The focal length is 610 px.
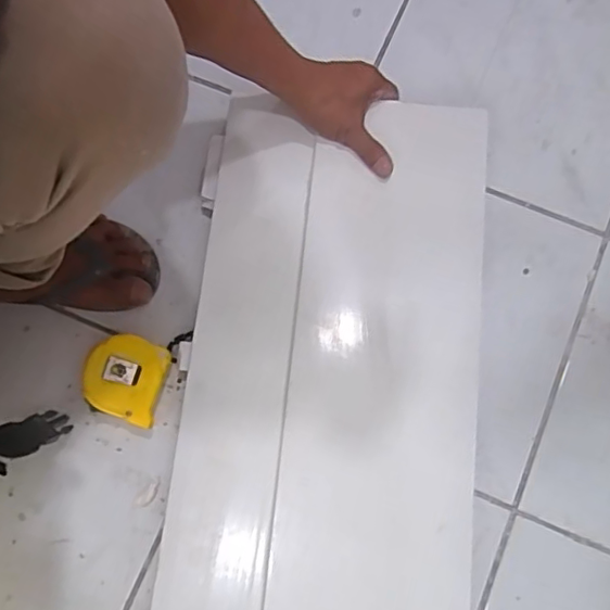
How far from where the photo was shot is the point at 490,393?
1.979ft

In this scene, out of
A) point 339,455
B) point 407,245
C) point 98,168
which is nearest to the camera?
point 98,168

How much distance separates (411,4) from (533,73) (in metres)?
0.16

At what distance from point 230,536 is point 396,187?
37.1cm

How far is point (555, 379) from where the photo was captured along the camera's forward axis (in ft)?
1.98

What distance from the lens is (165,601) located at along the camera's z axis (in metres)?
0.53

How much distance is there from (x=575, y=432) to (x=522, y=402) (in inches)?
2.22

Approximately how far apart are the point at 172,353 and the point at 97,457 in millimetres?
123

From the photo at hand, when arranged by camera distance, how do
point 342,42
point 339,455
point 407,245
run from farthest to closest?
point 342,42
point 407,245
point 339,455

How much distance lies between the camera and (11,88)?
0.881ft

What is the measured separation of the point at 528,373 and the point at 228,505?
1.035 feet

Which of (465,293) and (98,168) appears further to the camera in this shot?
(465,293)

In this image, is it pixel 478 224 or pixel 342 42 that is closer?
pixel 478 224

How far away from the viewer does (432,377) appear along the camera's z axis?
0.57 meters

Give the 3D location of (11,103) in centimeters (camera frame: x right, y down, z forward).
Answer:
(-13.1, -9.0, 27.1)

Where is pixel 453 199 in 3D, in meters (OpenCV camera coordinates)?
(0.152, -0.109, 0.627)

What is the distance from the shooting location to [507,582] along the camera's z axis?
56.0 cm

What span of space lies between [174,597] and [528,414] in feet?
1.22

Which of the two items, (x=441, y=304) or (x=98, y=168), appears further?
(x=441, y=304)

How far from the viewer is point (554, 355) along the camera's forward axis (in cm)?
60.8

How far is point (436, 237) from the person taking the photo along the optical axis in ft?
2.02

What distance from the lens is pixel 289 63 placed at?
0.56 metres

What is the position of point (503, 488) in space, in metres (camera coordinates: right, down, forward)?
(0.188, 0.175, 0.580)
